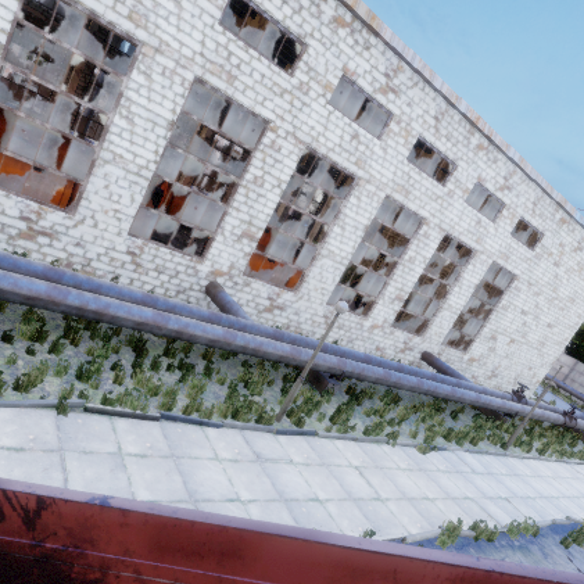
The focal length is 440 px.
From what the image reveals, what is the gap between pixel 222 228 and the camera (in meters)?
15.0

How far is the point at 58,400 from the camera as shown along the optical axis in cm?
735

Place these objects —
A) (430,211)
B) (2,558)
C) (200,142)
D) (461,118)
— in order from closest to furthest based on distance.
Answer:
(2,558), (461,118), (430,211), (200,142)

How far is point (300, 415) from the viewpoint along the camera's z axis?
38.7ft

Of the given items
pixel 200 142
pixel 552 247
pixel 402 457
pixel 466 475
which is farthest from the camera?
pixel 200 142

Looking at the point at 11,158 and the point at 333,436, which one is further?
the point at 11,158

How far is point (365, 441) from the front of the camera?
12.8 metres

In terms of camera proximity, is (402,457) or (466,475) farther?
(466,475)

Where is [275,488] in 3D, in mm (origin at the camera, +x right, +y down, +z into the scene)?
(-362, 3812, 8666)

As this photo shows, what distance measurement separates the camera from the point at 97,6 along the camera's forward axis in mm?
10518

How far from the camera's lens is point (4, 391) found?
22.9 feet

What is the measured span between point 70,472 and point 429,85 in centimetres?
1701

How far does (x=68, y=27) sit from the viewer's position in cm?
2459

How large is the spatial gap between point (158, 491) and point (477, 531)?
7921 mm

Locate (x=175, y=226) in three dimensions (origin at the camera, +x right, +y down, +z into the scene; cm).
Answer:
(-738, -409, 2711)

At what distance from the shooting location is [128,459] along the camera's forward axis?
725cm

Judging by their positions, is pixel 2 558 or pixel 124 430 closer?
pixel 2 558

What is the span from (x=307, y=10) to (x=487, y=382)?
2445 cm

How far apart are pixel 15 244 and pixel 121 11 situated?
22.4 ft

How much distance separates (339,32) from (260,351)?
1036 cm

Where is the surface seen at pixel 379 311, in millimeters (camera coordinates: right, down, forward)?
(3940, 886, 21123)

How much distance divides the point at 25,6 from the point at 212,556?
98.0ft

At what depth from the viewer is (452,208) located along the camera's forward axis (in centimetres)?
2066
